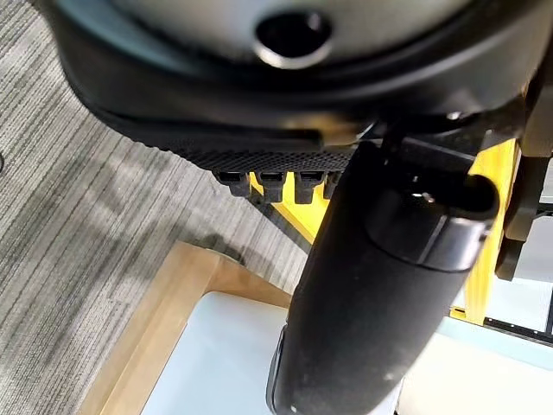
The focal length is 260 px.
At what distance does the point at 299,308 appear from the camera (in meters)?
0.096

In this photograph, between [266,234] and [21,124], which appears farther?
[266,234]

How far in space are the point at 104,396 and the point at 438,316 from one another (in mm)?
645

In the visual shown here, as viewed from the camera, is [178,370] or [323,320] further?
[178,370]

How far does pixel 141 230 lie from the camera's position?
21.80 inches

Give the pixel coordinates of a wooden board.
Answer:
(173, 321)

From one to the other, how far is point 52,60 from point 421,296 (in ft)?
2.026

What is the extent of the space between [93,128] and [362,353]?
58.1cm

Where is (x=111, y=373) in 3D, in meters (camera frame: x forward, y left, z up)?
(0.508, 0.346, -0.303)

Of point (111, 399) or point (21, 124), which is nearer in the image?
point (21, 124)

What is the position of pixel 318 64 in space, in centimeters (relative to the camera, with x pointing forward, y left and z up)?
(4.6, -0.5, 2.7)

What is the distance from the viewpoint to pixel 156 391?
1.430 ft

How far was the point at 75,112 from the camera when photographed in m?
0.453

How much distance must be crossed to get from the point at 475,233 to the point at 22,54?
0.621m

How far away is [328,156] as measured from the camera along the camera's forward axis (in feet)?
0.303

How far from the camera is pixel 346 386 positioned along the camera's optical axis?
0.294ft

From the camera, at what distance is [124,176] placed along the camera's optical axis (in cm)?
51.9

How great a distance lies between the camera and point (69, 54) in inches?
1.78
